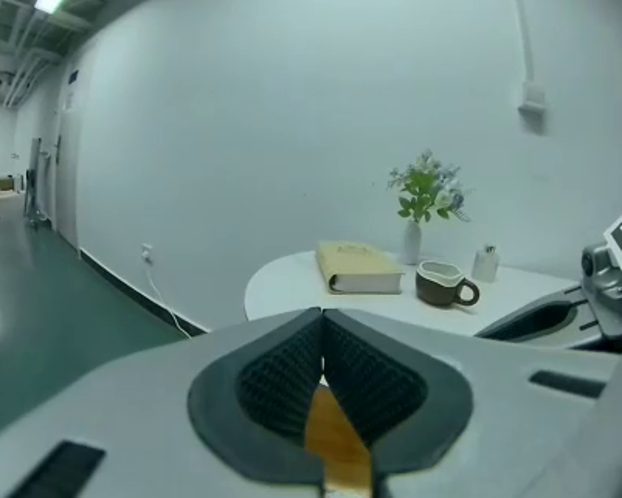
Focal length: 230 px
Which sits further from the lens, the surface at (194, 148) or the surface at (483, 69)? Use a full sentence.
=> Between the surface at (483, 69) and the surface at (194, 148), the more distant from the lens is the surface at (194, 148).
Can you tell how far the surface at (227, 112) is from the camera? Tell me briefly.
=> The depth of the surface at (227, 112) is 858 millimeters.
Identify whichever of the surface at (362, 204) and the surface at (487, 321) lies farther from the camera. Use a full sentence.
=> Ranking the surface at (362, 204) and the surface at (487, 321) by depth, the farther comes out as the surface at (362, 204).
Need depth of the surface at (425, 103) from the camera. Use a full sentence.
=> From the viewpoint of this photo, the surface at (425, 103) is 620 millimeters away.
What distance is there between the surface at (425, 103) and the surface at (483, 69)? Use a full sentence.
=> The segment joining the surface at (425, 103) and the surface at (483, 69) has a length of 250 millimeters.
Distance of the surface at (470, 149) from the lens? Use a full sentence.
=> By my estimate, the surface at (470, 149) is 617 millimeters from the camera.
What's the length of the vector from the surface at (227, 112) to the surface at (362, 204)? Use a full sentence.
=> Taking depth into account, the surface at (227, 112) and the surface at (362, 204) are 694 millimeters apart.
